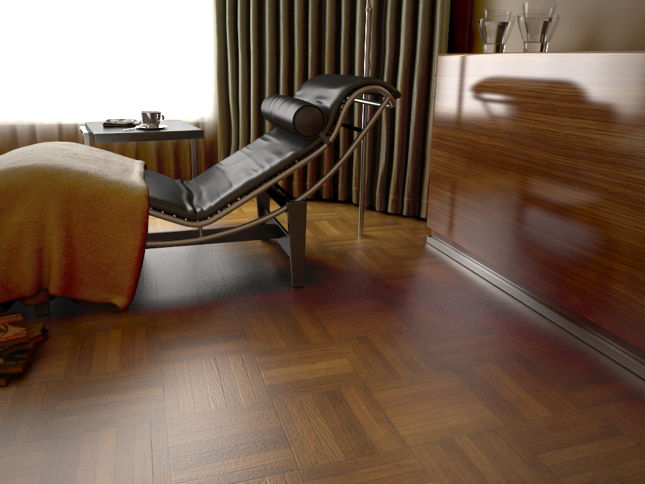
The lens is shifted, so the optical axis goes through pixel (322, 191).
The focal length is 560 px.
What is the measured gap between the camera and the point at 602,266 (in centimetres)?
167

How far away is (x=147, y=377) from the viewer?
60.0 inches

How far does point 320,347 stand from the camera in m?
1.70

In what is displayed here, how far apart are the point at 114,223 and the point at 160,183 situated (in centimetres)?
39

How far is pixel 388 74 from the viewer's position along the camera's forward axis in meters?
3.06

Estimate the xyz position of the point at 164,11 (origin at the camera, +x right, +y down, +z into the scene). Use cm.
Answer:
(-99, -113, 348)

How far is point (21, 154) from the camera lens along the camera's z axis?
2034mm

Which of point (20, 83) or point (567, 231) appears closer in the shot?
point (567, 231)

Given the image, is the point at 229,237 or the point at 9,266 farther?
the point at 229,237

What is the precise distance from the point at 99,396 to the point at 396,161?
206 centimetres

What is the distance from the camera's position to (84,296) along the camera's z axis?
189 cm

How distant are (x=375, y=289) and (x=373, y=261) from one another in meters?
0.32

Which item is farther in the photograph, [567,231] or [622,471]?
[567,231]

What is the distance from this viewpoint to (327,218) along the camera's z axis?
3103 mm

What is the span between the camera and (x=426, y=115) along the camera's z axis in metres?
3.06

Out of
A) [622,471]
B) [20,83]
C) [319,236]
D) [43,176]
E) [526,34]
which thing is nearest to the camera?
[622,471]

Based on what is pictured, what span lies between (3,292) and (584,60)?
1.99 meters

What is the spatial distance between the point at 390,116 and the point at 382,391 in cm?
190

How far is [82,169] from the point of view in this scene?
1.87 meters

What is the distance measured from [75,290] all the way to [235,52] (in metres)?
2.05

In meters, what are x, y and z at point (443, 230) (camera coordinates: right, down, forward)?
(0.55, 0.18, 2.55)

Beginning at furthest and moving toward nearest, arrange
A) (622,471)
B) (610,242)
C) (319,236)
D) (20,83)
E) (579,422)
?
1. (20,83)
2. (319,236)
3. (610,242)
4. (579,422)
5. (622,471)

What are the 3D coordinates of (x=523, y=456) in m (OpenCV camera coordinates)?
(0.45, 0.59, 1.24)
